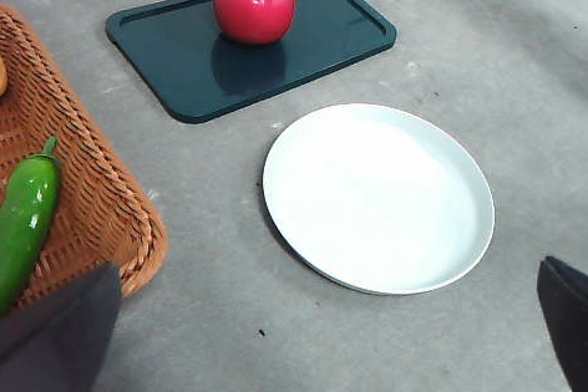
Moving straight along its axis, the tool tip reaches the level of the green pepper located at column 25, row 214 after 0.213 metres.
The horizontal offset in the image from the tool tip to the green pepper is 0.193 metres to the left.
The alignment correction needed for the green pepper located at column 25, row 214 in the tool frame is 0.193 metres to the left and 0.098 metres down.
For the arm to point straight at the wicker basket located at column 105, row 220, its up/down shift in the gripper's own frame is 0.107 metres down.
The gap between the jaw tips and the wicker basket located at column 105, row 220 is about 0.286 metres.
